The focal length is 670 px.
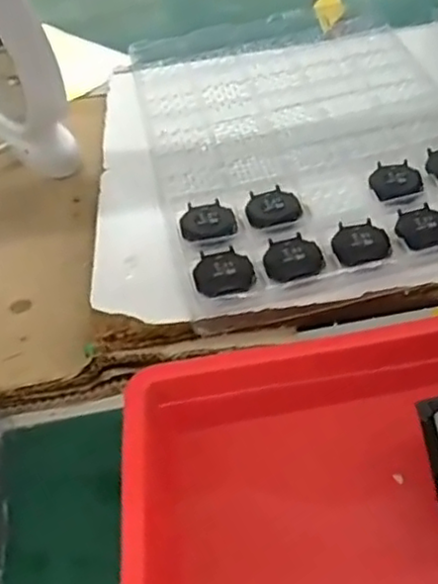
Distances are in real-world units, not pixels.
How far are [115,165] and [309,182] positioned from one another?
196 millimetres

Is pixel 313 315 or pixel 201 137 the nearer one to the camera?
pixel 313 315

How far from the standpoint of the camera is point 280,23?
794mm

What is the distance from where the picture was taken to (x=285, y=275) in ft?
1.76

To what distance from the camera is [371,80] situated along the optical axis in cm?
71.7

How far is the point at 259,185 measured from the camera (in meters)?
0.63

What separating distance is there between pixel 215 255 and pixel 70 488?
210 millimetres

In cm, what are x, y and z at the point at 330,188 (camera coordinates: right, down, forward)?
(10.4, -9.6, 61.4)

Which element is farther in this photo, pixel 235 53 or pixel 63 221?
pixel 235 53

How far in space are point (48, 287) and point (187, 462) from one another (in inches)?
9.55

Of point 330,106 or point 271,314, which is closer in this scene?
point 271,314

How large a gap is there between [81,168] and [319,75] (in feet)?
0.91

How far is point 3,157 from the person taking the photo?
2.464 ft

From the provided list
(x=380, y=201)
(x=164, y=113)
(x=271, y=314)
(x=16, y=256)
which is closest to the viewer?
(x=271, y=314)

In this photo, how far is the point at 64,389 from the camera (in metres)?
0.53

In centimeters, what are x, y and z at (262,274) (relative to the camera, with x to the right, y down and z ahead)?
(3.6, -1.4, 54.7)

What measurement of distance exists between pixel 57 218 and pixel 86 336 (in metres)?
0.17

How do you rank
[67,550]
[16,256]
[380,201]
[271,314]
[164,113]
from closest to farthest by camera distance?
[67,550] → [271,314] → [380,201] → [16,256] → [164,113]

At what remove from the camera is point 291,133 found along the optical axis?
69.0cm

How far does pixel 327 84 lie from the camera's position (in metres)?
0.72

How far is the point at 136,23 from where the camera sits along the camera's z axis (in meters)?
1.07

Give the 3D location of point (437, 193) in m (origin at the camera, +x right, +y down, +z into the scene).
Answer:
(0.193, -0.087, 0.577)

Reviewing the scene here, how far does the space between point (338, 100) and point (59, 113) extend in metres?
0.28
